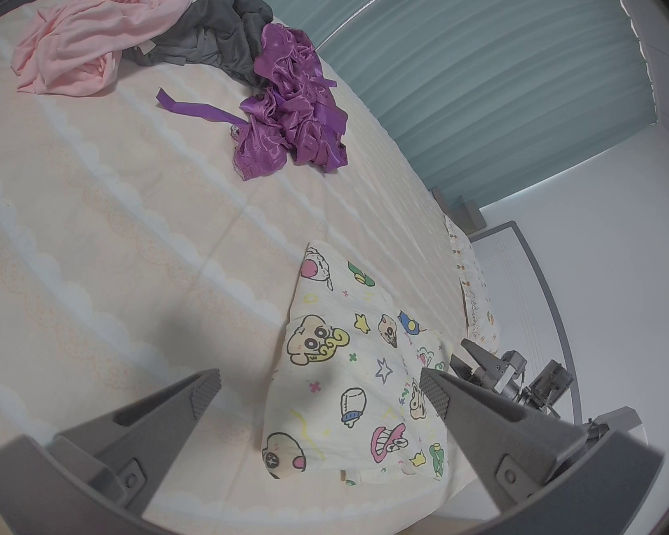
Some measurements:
[request] Can you tell how far point (208, 268) is from the camera? I need it in mm. Number only.
[reply] 146
[request] I need to know which is nearer the camera, point (389, 160) or point (200, 332).
[reply] point (200, 332)
[request] Work out which of point (290, 369) and point (395, 221) is closer to the camera.
[reply] point (290, 369)
[request] I want to know how far point (316, 454) is from the camera. I need it in mm. Number only.
[reply] 110
[request] Distance from point (316, 454) to point (200, 332)? I need it in mm. Number only.
[reply] 112
[request] What's the depth of point (288, 200) in this frame? I need it in mm. Number only.
[reply] 244
